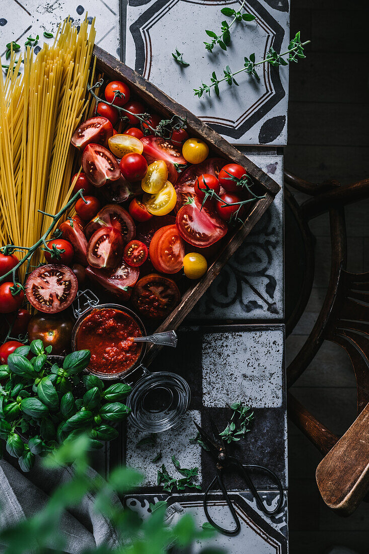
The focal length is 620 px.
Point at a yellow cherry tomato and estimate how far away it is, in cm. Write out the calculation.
Position in the image: (161, 200)
Opposite edges: (147, 210), (175, 190)
Span in pixels = sqrt((175 - 147)^2 + (210 - 190)^2) = 34 px
Real span ≈ 4.0 cm
Depth = focal length * real span / span in pixels = 620 * 4.0 / 34 = 72.9 cm
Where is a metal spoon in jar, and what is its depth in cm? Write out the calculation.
Position in the image: (159, 338)
Opposite edges: (131, 339), (176, 338)
Span in pixels = sqrt((176 - 131)^2 + (339 - 338)^2) = 45 px
Real span ≈ 5.3 cm
Depth = focal length * real span / span in pixels = 620 * 5.3 / 45 = 73.0 cm
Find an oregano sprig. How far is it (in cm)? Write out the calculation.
Position in the image: (252, 65)
Opposite edges: (194, 92), (309, 41)
Span in pixels = sqrt((309 - 194)^2 + (92 - 41)^2) = 126 px
Real span ≈ 16.0 cm
Depth = focal length * real span / span in pixels = 620 * 16.0 / 126 = 78.7 cm
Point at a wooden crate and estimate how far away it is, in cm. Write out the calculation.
Position in the image: (218, 150)
Opposite edges: (95, 46), (226, 261)
Span in pixels = sqrt((226 - 95)^2 + (261 - 46)^2) = 252 px
Real span ≈ 29.3 cm
Depth = focal length * real span / span in pixels = 620 * 29.3 / 252 = 72.1 cm
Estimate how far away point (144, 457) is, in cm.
78.7
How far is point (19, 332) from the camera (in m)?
0.724
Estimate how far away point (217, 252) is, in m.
0.736
